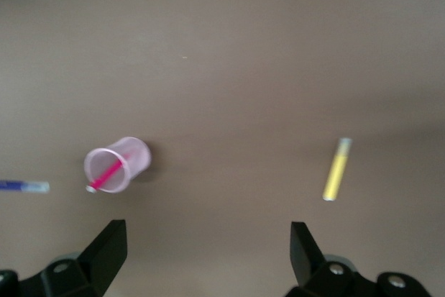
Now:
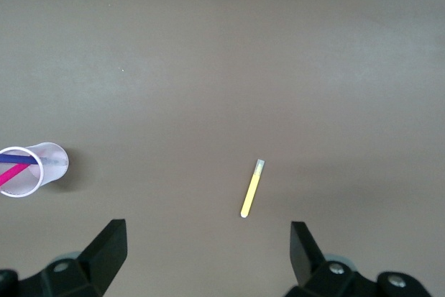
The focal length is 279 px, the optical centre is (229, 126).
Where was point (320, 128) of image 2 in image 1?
[419, 94]
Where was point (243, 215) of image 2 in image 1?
[327, 197]
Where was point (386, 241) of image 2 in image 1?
out of view
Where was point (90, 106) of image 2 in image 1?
[160, 98]
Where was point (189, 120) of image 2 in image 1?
[259, 101]
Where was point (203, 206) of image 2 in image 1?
[282, 188]
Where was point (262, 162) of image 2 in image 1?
[347, 140]
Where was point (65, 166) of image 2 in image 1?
[148, 158]
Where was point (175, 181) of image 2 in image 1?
[251, 165]
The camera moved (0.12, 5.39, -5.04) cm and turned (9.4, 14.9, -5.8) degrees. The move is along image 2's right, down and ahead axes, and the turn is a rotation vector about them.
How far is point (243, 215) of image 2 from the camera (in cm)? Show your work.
In image 1: (327, 197)
Lens distortion: small
Corrected for the turn = (327, 197) rotated by (-9.4, -14.9, 5.8) degrees = (244, 249)
Disparity in y = 249 − 215 = 34 px
Pixels from centre = 249 − 126 = 123 px
Depth = (focal length × move down − pixels from centre × move ahead) ÷ disparity = (279 × 5.39 − 123 × (-5.04)) ÷ 34 = (1503.81 − (-619.92)) ÷ 34 = 2123.73 ÷ 34 = 62.5 cm
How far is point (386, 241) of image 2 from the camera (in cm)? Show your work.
In image 1: out of view, so can't triangulate
Estimated depth ≈ 65.1 cm
